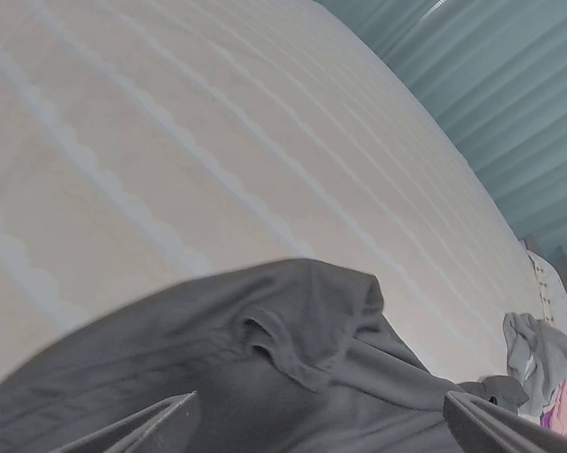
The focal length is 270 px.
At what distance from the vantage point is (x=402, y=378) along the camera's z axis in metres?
0.198

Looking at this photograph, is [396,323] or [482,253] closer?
[396,323]

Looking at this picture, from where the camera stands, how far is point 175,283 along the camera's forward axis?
0.163 m

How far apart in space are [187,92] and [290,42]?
343mm

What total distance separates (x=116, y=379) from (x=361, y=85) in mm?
678

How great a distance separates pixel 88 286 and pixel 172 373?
0.070m

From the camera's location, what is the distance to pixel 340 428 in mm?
156

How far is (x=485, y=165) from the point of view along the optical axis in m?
1.201

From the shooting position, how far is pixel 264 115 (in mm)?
303

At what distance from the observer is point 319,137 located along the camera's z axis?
0.341 m

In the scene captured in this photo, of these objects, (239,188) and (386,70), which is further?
(386,70)

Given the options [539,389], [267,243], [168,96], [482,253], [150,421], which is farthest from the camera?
[482,253]

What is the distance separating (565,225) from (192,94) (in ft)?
6.209

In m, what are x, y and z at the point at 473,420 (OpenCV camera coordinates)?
(0.056, 0.057, 0.053)

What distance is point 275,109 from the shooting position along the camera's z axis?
12.59 inches

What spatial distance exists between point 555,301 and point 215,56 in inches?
53.30

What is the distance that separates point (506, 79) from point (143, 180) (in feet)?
5.003

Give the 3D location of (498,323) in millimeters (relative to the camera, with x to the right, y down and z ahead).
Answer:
(422, 180, 399)

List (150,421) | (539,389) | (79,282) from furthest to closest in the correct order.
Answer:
(539,389), (79,282), (150,421)

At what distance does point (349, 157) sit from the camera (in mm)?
358

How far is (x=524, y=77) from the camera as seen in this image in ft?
2.896

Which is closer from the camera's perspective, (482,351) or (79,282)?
(79,282)

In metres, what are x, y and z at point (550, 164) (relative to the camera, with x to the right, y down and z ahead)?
(1.359, -0.393, 0.979)
